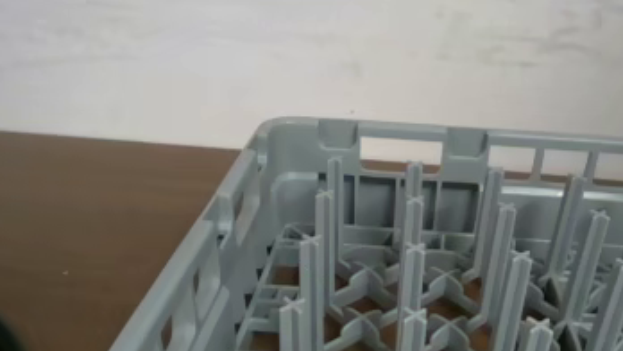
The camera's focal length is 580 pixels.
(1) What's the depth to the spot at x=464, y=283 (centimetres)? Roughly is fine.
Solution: 40 centimetres.
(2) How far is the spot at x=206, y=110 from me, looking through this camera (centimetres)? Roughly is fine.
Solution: 65 centimetres.
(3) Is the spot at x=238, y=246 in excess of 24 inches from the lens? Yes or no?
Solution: No.
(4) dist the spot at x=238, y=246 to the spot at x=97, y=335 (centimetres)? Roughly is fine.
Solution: 11 centimetres.
